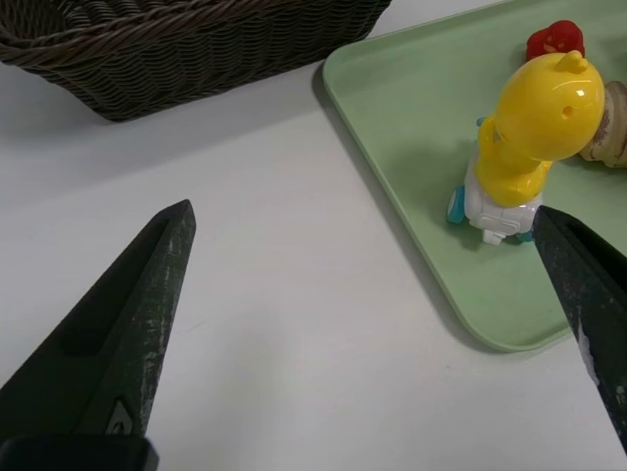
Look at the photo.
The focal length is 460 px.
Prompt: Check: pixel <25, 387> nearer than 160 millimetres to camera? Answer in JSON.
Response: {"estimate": true}

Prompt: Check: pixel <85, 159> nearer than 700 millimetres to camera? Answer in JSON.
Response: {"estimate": true}

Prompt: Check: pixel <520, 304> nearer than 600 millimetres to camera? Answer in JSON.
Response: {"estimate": true}

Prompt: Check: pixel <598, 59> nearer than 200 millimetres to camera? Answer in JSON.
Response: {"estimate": false}

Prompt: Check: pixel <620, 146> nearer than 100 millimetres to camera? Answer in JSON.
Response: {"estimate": false}

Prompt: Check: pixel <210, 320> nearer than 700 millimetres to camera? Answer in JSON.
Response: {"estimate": true}

